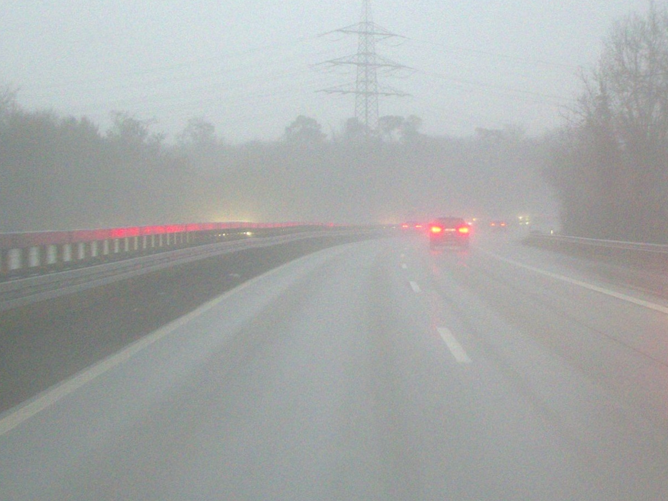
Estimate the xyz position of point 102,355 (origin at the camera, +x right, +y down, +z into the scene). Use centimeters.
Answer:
(-233, 105, 1912)

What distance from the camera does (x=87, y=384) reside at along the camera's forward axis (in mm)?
16351

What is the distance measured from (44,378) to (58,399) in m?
1.26

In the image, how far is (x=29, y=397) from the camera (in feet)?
50.4

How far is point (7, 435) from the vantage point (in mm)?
12733

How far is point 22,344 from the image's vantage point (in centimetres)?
1999

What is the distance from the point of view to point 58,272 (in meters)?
24.6

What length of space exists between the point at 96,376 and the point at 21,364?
0.99 metres

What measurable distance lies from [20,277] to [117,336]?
4.29ft

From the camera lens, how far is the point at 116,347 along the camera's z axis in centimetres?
2006

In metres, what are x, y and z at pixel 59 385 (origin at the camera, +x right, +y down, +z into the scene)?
(-2.30, 1.12, 15.92)

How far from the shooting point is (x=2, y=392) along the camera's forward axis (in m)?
15.2

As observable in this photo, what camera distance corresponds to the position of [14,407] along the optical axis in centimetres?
1429

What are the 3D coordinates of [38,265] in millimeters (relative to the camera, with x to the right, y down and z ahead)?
(-3652, 179, 23471)

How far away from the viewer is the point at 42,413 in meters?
14.2
